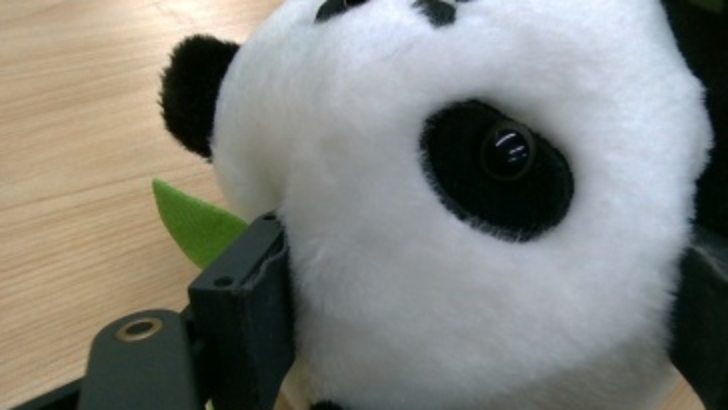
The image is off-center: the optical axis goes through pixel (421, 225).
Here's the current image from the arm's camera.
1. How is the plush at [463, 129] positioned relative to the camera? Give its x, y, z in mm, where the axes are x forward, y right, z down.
[70, 7, -15]
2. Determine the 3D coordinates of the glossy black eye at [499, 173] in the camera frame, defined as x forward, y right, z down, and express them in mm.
[70, 13, -8]
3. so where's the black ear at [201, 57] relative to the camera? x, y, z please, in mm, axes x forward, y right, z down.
[94, -48, -37]
